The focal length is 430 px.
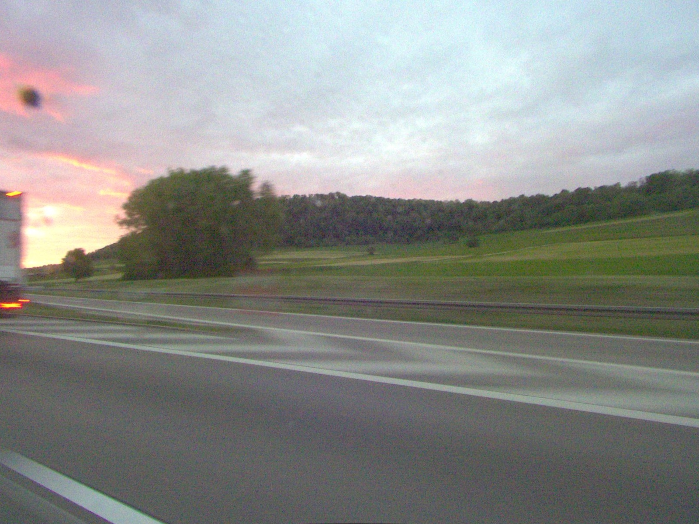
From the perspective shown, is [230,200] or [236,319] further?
[230,200]

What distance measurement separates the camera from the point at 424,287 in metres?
22.6

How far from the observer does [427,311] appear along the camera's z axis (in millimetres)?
19838

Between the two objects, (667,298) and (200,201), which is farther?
(200,201)

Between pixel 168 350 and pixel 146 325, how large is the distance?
5.66m

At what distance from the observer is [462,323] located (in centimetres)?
1619

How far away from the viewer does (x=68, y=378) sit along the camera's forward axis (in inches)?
256

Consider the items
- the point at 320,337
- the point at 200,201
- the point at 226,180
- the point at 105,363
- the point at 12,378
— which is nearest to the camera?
the point at 12,378

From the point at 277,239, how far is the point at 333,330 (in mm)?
61633

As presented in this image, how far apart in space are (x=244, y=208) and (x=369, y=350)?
68.7 metres

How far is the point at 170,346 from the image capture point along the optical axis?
9597 millimetres

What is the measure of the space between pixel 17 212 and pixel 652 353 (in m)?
15.1

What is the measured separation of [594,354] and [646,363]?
1.14 meters

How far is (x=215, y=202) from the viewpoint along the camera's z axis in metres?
67.4

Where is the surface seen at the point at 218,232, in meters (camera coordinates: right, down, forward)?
(-20.01, -4.25, 65.97)

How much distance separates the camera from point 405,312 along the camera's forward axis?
55.4ft

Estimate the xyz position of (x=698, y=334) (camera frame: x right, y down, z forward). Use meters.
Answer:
(10.70, 2.14, 12.99)

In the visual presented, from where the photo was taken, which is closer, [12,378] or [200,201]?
[12,378]

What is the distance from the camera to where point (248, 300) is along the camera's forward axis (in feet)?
37.0

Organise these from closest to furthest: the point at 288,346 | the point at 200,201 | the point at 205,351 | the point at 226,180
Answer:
1. the point at 205,351
2. the point at 288,346
3. the point at 200,201
4. the point at 226,180

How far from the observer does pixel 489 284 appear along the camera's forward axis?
803 inches

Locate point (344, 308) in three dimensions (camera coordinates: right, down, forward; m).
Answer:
(-0.25, 2.43, 23.30)

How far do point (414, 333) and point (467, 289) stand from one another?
31.0 ft
